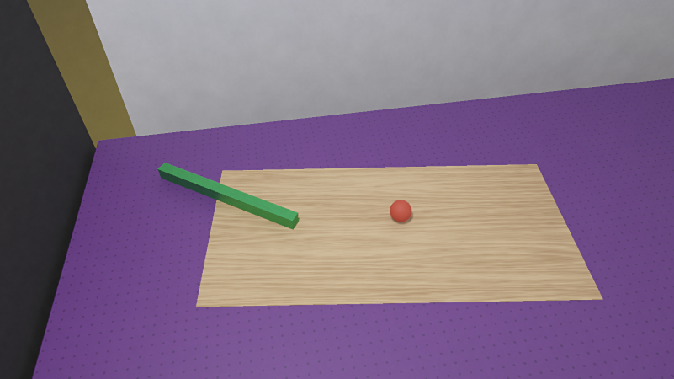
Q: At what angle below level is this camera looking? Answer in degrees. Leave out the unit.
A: 46
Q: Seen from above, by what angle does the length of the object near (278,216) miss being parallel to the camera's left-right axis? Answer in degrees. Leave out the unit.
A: 25
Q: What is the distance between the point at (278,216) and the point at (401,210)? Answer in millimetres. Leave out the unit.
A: 183
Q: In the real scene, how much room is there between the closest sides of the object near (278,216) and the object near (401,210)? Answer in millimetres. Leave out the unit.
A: 138
